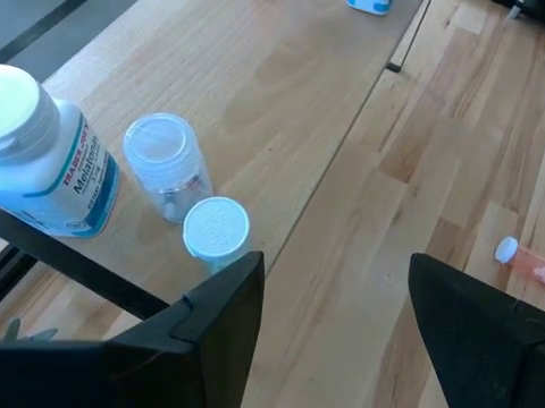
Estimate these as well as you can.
Could you check which is nearer to the camera, the spot at (89, 230) or the spot at (268, 124)? spot at (89, 230)
i need the depth for the spot at (421, 308)
I need it in inches. Round it. Just the number. 4
Which is the more faraway one, the spot at (346, 357) or the spot at (544, 23)? spot at (544, 23)
Can you tell me which is farther away, the spot at (510, 52) or the spot at (514, 316)? spot at (510, 52)
How far apart, point to point, are the spot at (514, 316) and the spot at (89, 230) in inches? Round it. Just the number. 8
Please give distance of the spot at (544, 23) from the spot at (346, 357). I need it in inches. Round it. Just the number. 22
If you stretched a string from the spot at (421, 308) straight to the spot at (268, 124), how long would it be in inches? Round it. Just the number. 7
